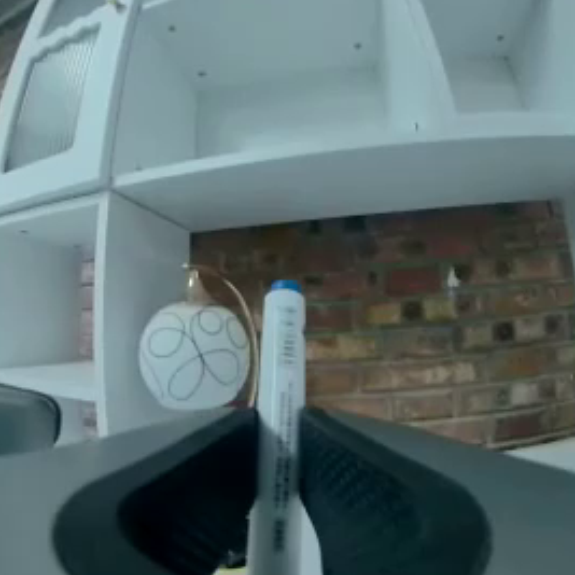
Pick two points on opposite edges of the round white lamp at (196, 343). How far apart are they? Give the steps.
Real size: about 12.2 cm
Edge pixels: (156, 315), (245, 378)
Size in the image = sqrt((245 - 156)^2 + (378 - 315)^2) = 109 px
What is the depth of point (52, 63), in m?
0.449
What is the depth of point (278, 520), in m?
0.095
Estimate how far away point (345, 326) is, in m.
0.582
